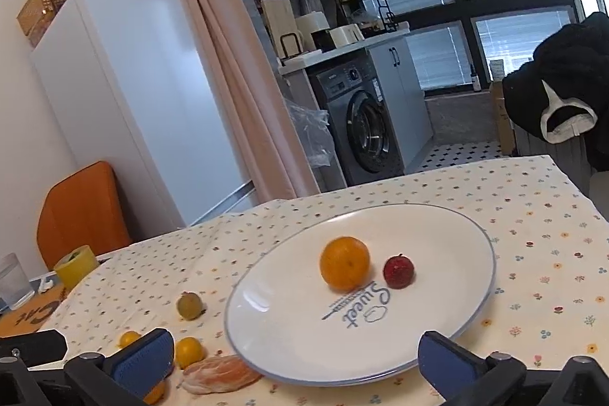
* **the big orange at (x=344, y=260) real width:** 4 cm
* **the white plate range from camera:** 30 cm
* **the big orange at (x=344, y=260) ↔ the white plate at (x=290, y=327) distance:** 7 cm
